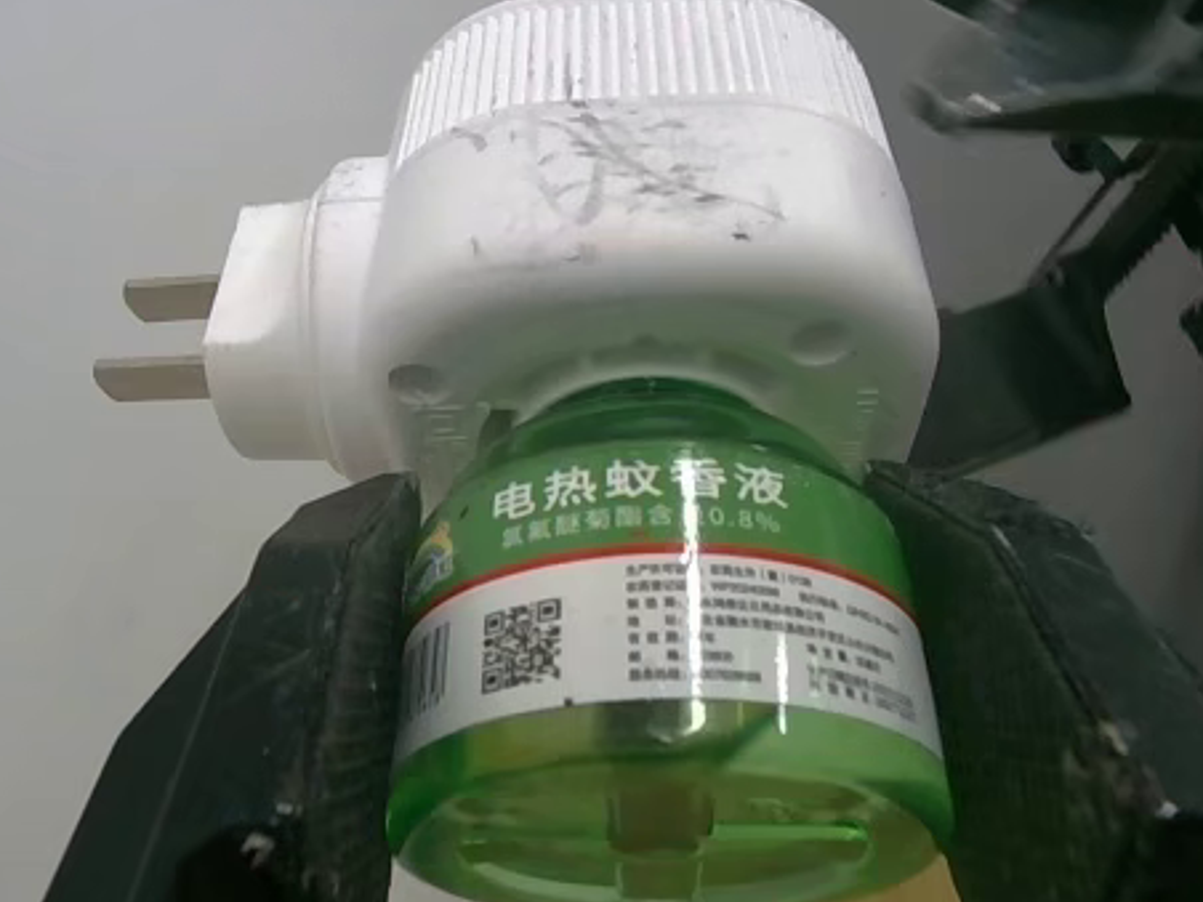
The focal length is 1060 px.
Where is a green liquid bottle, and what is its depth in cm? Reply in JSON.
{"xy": [669, 719], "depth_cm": 6.3}
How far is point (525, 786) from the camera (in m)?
0.066
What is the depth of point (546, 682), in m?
0.066
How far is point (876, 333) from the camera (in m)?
0.089
